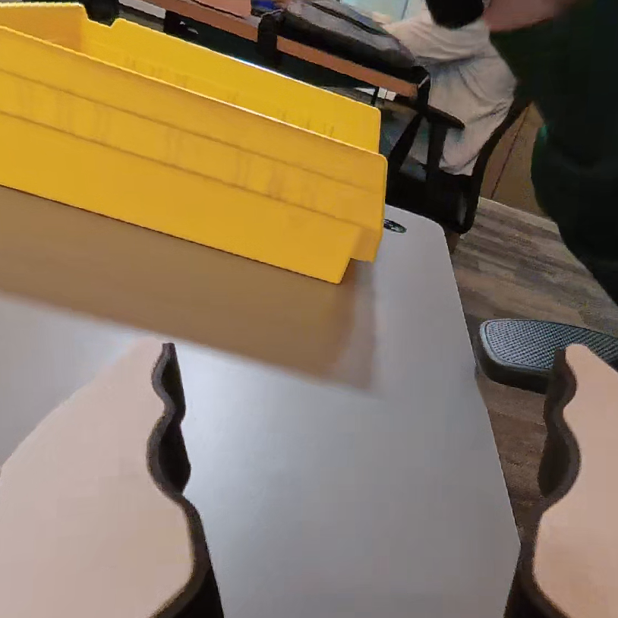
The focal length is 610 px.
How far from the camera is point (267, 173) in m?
0.430

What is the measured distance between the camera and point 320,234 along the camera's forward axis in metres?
0.448

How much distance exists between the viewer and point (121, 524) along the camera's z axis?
8.1cm

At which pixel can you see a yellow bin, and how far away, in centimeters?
(159, 143), 42.9 centimeters

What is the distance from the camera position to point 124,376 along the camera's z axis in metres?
0.114

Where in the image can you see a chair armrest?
(537, 353)

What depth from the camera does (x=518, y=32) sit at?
31.5cm
